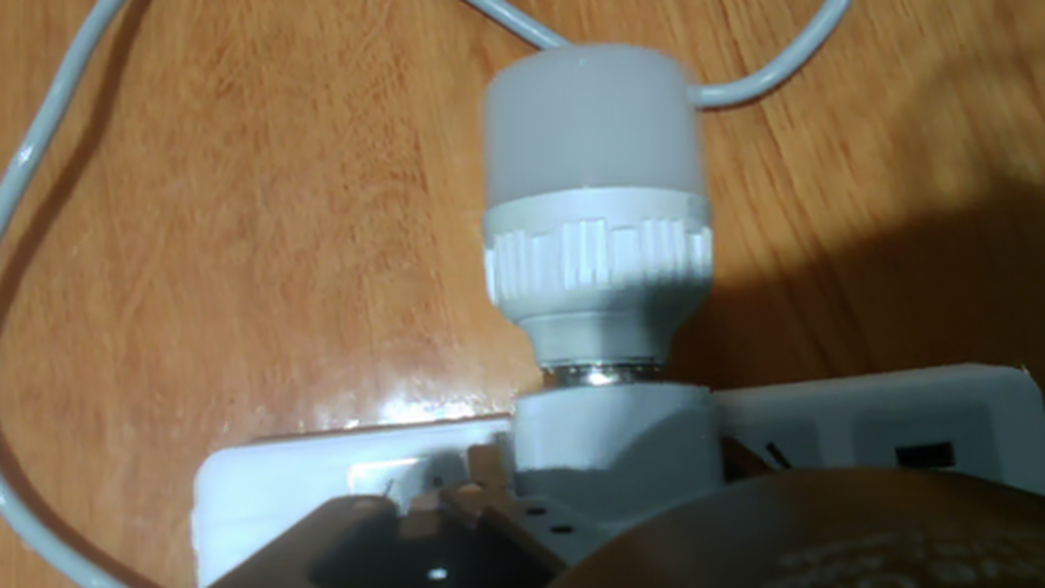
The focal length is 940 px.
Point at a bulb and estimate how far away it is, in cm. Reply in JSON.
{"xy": [599, 213], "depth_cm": 18.5}
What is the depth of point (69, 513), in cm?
27.7
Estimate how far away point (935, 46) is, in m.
0.283
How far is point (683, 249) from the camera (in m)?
0.191
